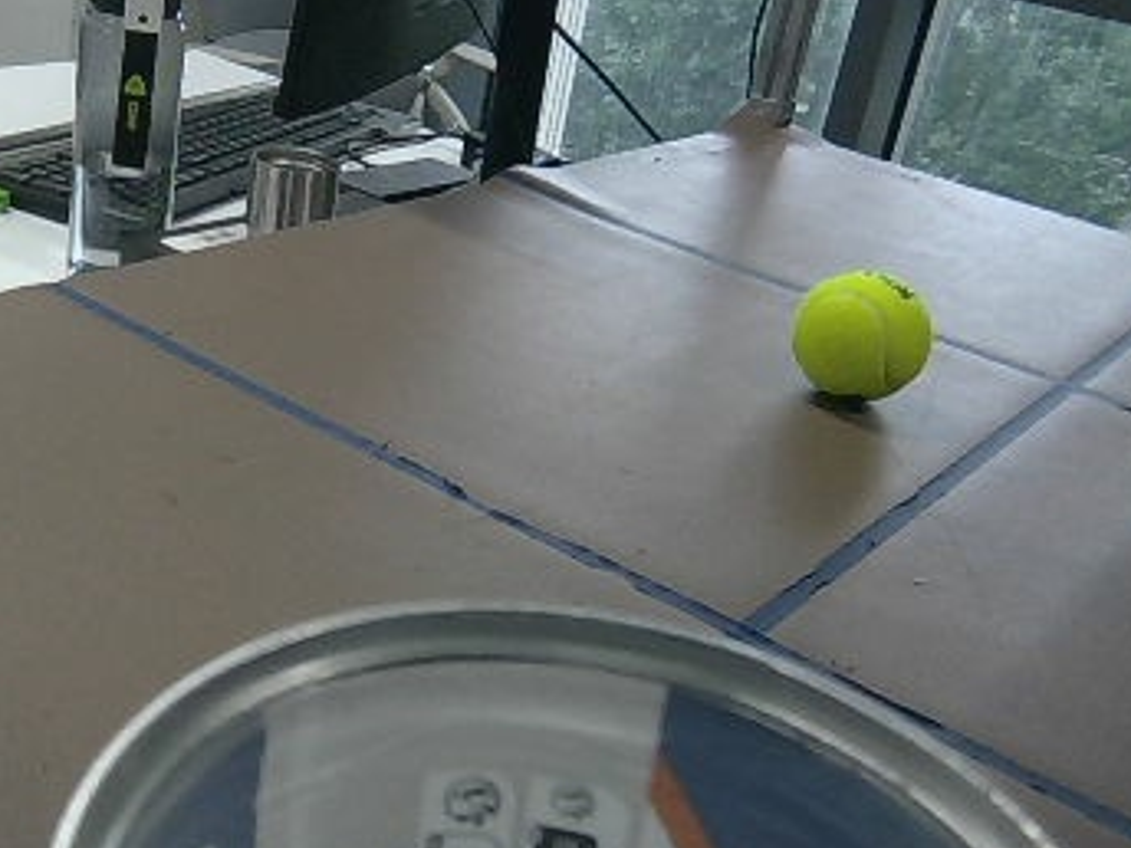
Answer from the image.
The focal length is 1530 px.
Give me the depth of the yellow felt Wilson-marked tennis ball at (859, 336). Measure in m. No need to be exact.
=> 0.75 m
Is the yellow felt Wilson-marked tennis ball at (859, 336) small enough across to fit a 0.1 m opening? Write 1 for yes and 0 for no.
=> 1
